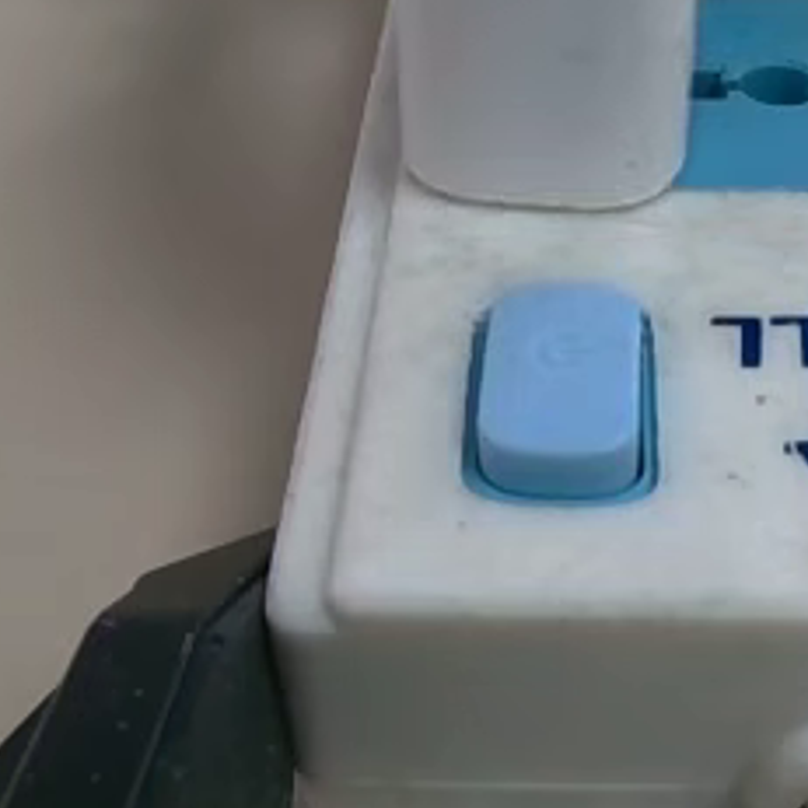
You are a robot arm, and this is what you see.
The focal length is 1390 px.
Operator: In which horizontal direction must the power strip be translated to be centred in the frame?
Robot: left
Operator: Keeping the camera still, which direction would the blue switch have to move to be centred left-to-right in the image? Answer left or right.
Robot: left
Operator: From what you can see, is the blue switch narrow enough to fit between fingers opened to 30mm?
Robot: yes
